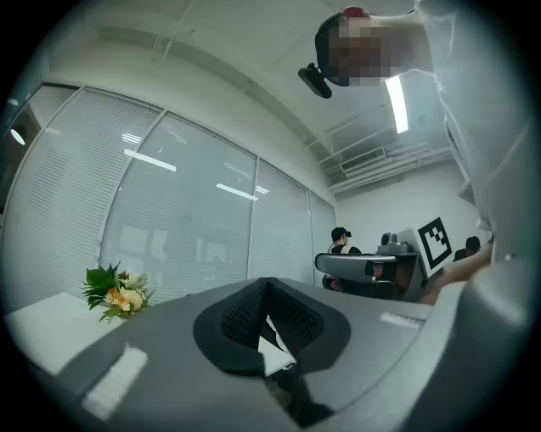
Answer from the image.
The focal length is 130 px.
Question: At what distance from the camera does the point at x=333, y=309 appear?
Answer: 5.7 cm

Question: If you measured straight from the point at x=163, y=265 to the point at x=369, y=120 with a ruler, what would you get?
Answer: 332.1 cm

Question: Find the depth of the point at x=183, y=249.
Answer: 77.2 cm

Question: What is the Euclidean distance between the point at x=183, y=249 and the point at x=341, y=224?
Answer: 280.6 cm

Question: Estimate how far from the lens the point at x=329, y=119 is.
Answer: 182.4 cm

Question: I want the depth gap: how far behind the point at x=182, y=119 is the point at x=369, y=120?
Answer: 73.4 cm

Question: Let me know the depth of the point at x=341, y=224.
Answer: 257.8 cm

